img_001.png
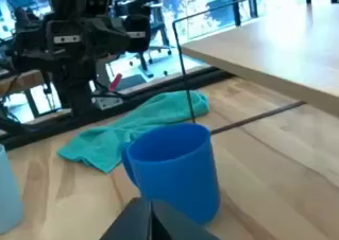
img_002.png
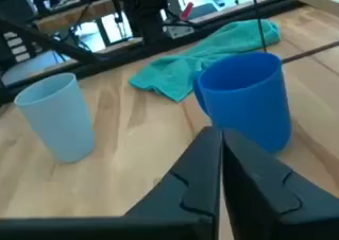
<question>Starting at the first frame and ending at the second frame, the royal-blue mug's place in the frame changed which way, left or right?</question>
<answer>Right.</answer>
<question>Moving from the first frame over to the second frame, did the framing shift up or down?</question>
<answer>Down.</answer>
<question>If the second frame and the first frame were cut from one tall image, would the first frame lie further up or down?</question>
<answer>Up.</answer>
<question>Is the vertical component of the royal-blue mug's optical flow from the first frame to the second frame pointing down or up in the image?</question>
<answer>Up.</answer>
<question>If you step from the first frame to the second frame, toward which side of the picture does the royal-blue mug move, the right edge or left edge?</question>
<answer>Right edge.</answer>
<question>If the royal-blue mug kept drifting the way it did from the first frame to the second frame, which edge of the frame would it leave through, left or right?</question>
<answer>Right.</answer>
